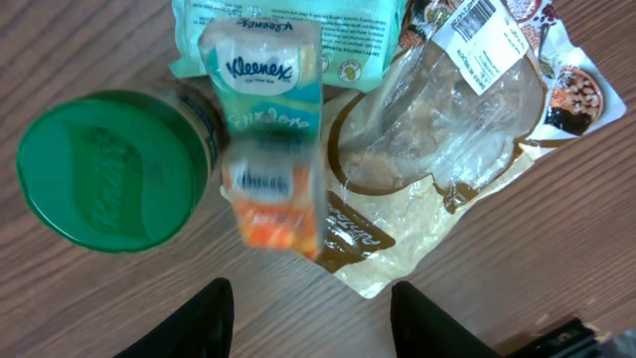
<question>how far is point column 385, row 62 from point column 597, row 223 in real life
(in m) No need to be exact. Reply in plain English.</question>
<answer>My estimate is 0.25 m.</answer>
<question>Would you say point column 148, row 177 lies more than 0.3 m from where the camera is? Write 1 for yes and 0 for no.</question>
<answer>0</answer>
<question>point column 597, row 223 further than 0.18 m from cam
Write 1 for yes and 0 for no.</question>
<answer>1</answer>
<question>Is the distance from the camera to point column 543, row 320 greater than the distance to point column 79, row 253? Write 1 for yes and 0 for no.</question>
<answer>1</answer>
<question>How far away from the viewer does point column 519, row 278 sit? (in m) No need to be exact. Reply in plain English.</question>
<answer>I'd say 0.29 m.</answer>
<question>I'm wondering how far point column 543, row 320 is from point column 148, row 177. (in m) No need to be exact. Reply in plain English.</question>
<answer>Roughly 0.37 m.</answer>
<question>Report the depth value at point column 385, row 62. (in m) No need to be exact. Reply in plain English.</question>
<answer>The camera is 0.17 m from point column 385, row 62.</answer>
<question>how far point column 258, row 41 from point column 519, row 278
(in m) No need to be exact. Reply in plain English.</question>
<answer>I'd say 0.30 m.</answer>
